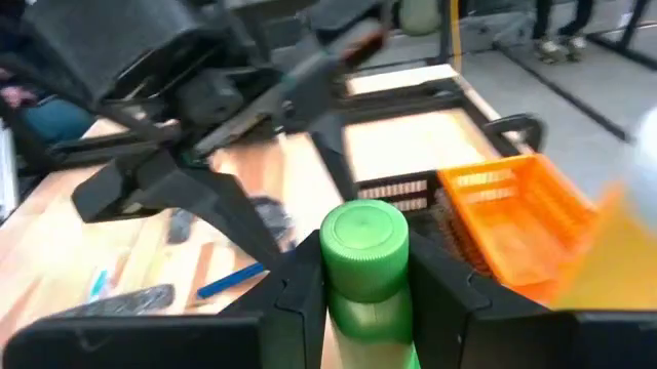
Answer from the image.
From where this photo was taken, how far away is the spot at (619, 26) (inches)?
I'd estimate 109.8 inches.
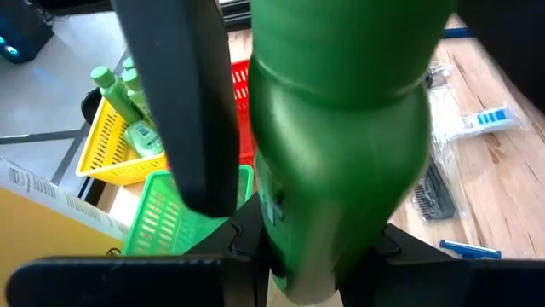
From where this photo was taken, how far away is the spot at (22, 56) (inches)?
I'd estimate 104.5 inches.
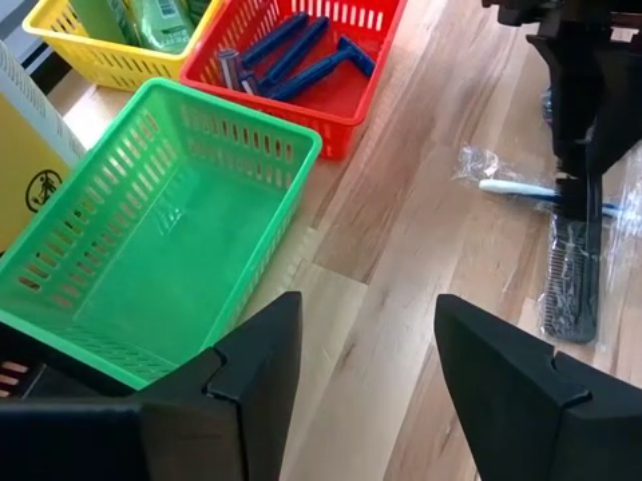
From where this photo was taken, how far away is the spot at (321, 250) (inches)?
I'd estimate 10.7 inches.
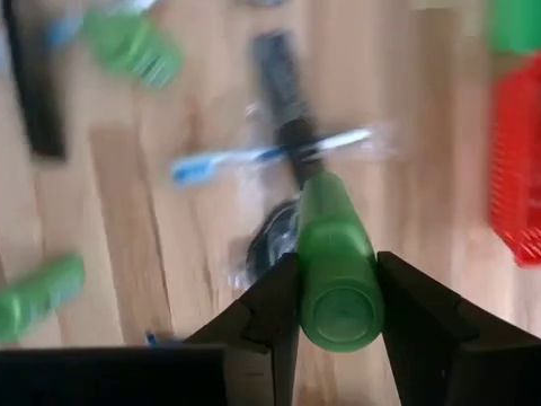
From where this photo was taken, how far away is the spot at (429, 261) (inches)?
I'd estimate 12.7 inches.
